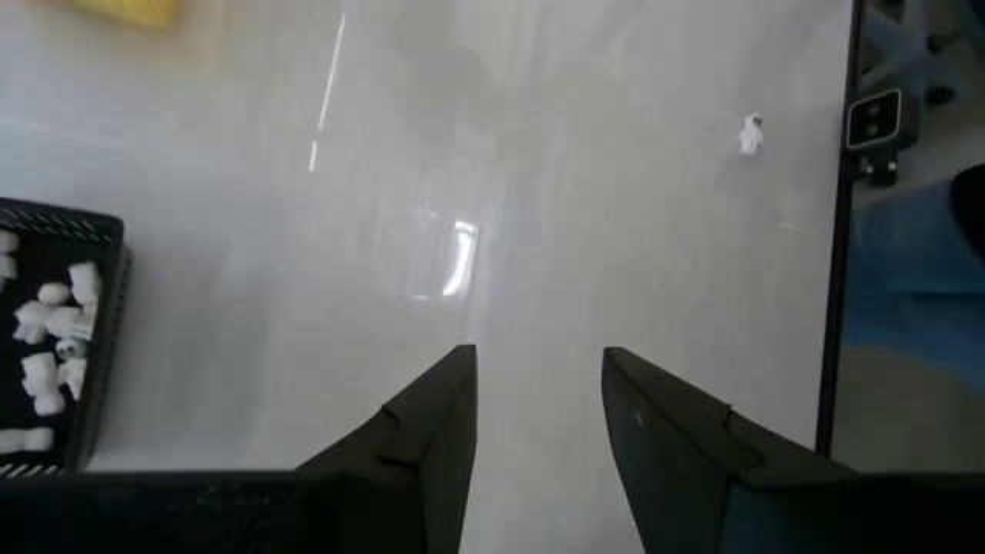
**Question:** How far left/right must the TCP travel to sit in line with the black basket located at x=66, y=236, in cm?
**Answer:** left: 26.0 cm

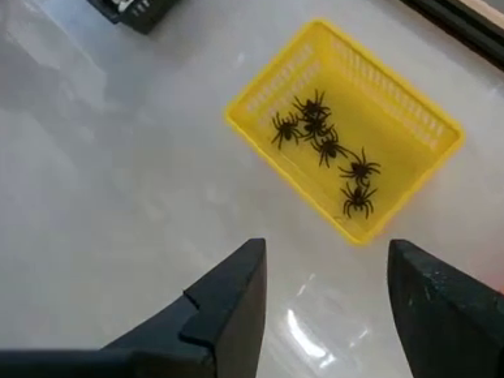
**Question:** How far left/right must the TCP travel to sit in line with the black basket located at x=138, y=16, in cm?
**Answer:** left: 16.6 cm

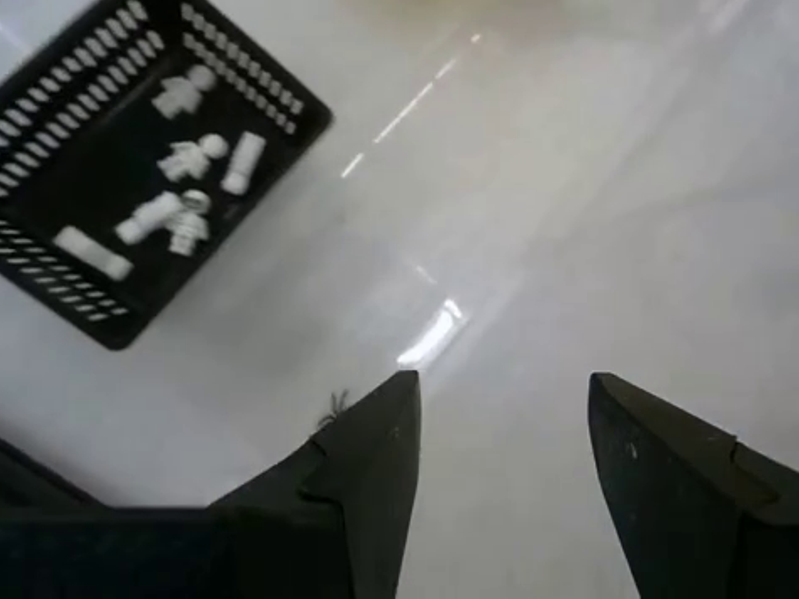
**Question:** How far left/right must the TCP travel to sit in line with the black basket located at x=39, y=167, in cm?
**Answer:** left: 22.4 cm

